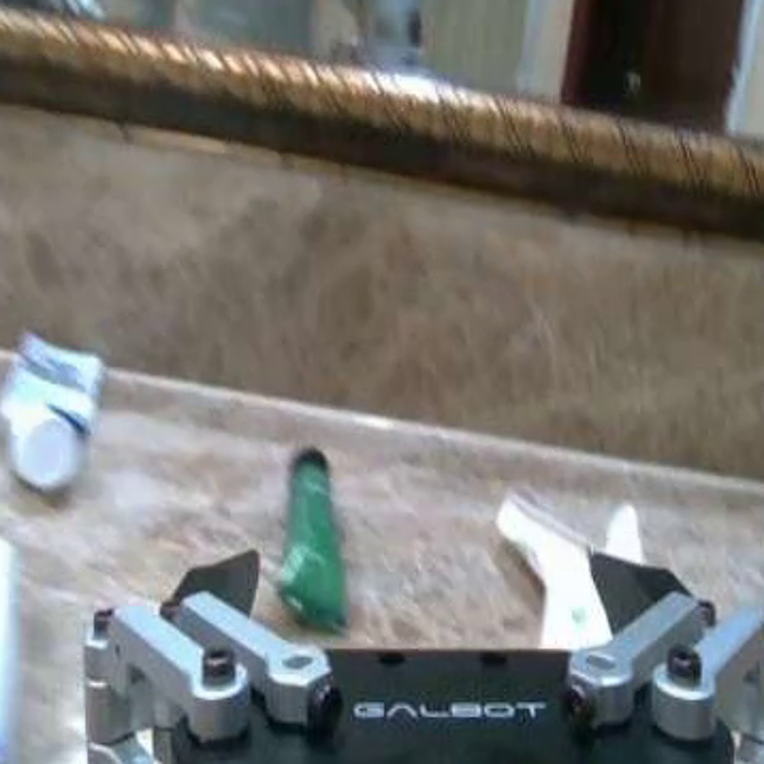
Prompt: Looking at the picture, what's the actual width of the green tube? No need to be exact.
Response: About 3 centimetres

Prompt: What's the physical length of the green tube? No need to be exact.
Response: About 9 centimetres

